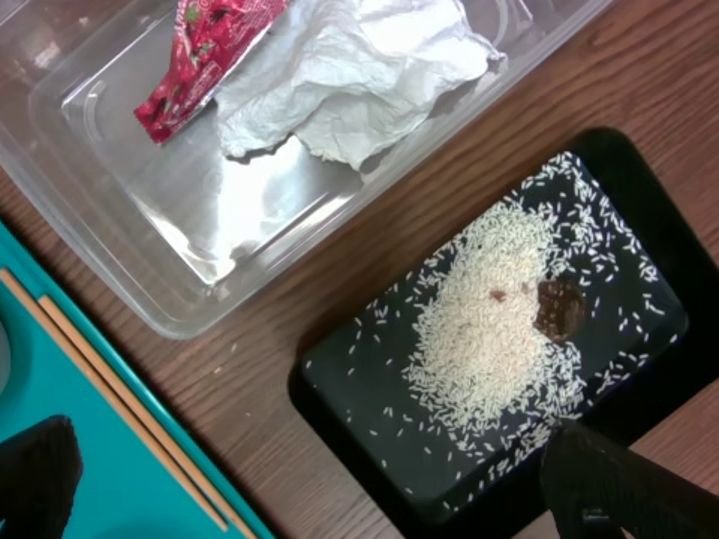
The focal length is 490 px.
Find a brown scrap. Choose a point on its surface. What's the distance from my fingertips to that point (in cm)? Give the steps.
Where the fingertips would meet: at (307, 445), depth ≈ 9.5 cm
Brown scrap: at (559, 306), depth ≈ 34.4 cm
Ahead = object depth − fingertip depth = 34.4 − 9.5 = 24.9 cm
Right of the fingertips ≈ 17.8 cm
Down from the fingertips ≈ -0.7 cm
Total distance = √(ahead² + right² + down²) = √(24.9² + 17.8² + (-0.7)²) = 30.6 cm
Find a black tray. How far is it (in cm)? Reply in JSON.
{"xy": [673, 238], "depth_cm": 32.7}
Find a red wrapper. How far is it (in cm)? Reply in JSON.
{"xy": [201, 60], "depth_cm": 28.8}
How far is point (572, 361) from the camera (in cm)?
35.5
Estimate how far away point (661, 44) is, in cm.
34.0
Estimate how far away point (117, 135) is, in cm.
32.3
